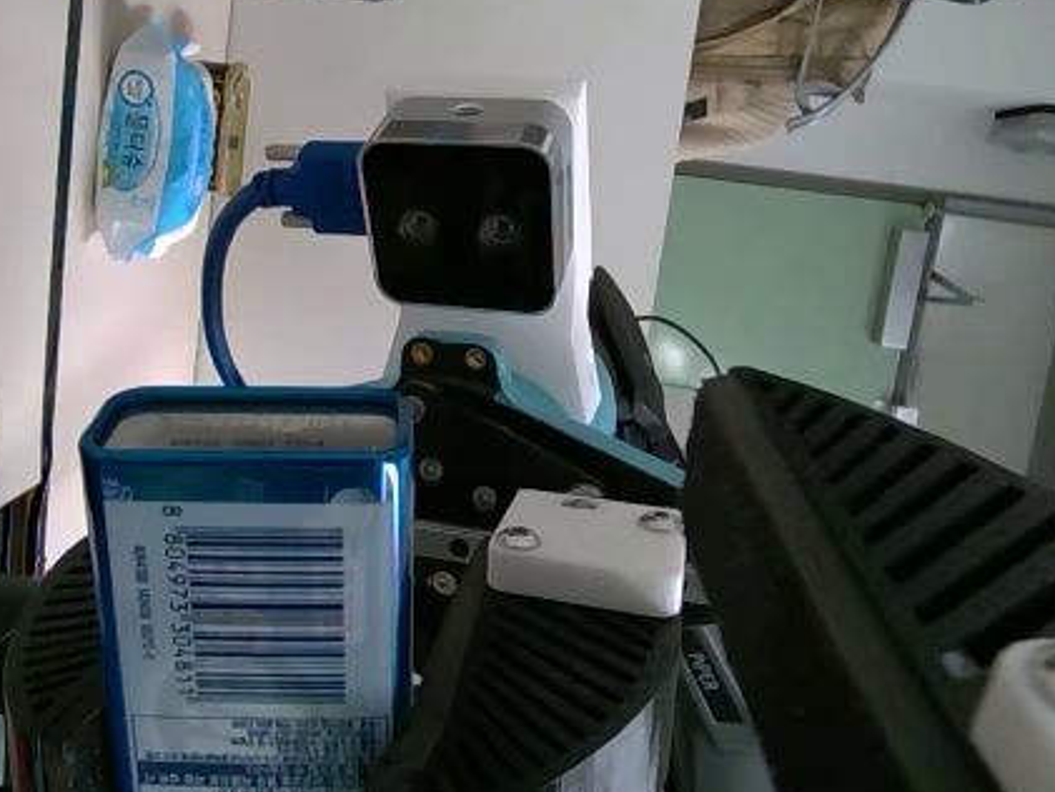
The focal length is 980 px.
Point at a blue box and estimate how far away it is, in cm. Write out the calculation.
Position in the image: (256, 655)
Opposite edges: (106, 657), (407, 657)
Size in the image = 407 − 106 = 301 px
Physical size ≈ 3.7 cm
Depth = focal length × physical size ÷ size in the image = 980 × 3.7 ÷ 301 = 12.0 cm
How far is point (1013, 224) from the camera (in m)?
2.55
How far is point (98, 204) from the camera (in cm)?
61.2
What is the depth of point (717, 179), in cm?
262.5
